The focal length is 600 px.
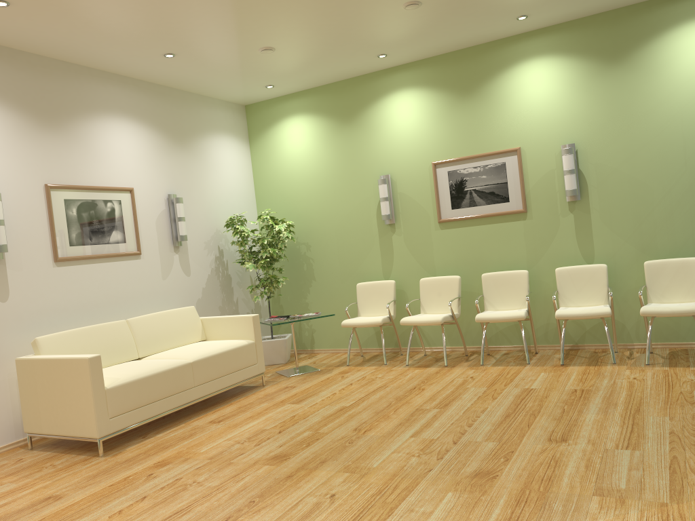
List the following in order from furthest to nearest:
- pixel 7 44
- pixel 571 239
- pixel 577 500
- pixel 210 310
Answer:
pixel 210 310, pixel 571 239, pixel 7 44, pixel 577 500

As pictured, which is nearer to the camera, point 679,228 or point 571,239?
point 679,228

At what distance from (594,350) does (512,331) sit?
855mm

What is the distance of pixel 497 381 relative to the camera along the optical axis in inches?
209

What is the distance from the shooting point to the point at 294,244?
308 inches

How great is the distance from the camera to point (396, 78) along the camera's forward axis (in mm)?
7000

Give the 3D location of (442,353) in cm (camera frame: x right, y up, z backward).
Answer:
(108, -106, -687)

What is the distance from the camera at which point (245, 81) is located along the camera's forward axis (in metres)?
6.92

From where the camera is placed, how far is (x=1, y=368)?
4.87m

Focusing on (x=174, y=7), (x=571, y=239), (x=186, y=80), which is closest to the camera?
(x=174, y=7)

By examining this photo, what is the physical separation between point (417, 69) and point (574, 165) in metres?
2.10

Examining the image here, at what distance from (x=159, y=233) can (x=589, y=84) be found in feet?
15.5

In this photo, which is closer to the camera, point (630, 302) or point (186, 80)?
point (630, 302)

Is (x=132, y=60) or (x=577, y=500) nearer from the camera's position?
(x=577, y=500)

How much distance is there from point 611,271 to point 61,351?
517 cm

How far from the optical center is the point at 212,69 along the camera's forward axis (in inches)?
251

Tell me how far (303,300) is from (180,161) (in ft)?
7.66

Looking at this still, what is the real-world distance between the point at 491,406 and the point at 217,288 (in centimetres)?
384

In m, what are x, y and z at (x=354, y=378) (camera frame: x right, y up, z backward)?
(0.07, -1.19, -6.05)

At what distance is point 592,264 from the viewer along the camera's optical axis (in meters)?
6.03

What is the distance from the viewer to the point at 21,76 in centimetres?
524

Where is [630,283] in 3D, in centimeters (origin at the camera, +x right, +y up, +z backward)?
(282, -23, -600)

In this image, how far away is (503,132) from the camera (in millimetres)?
6475
